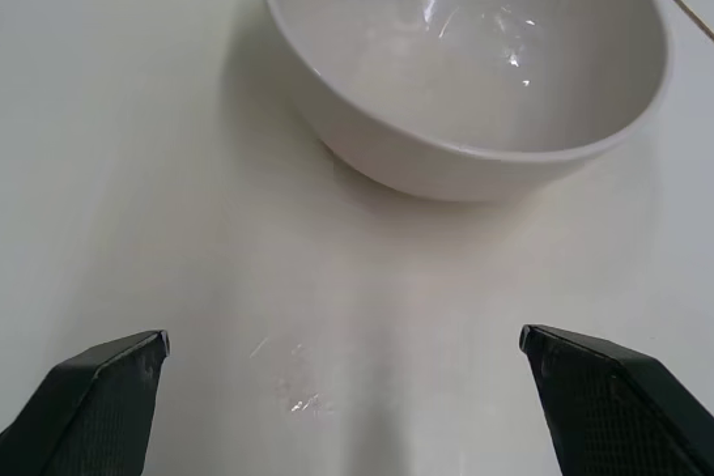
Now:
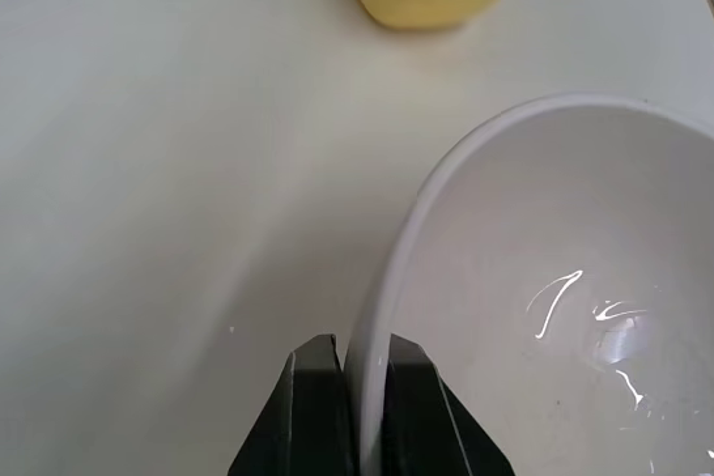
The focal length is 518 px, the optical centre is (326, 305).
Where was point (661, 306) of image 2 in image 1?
out of view
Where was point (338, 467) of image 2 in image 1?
on the gripper
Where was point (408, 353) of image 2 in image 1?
on the gripper
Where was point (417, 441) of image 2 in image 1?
on the gripper
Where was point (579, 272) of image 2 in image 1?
out of view
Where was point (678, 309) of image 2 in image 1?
out of view
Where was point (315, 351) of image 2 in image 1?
on the gripper
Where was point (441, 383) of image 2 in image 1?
on the gripper
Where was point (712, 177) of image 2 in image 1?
out of view
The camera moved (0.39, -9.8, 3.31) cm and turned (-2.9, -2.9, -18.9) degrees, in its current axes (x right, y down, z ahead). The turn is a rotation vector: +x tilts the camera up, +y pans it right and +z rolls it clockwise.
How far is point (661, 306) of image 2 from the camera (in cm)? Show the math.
Match in image 1: out of view, so can't triangulate
Depth ≈ 14.1 cm
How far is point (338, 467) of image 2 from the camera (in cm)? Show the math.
Match in image 1: it moves with the camera, so can't triangulate
Depth ≈ 6.0 cm
